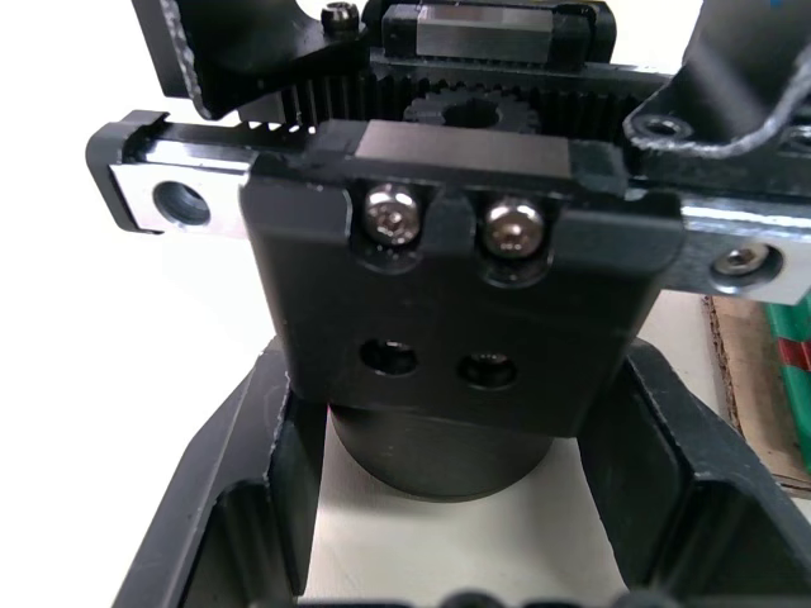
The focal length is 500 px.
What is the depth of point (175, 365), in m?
0.105
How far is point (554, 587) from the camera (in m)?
0.079
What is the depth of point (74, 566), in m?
0.079
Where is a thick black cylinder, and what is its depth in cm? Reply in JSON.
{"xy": [426, 456], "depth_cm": 7.5}
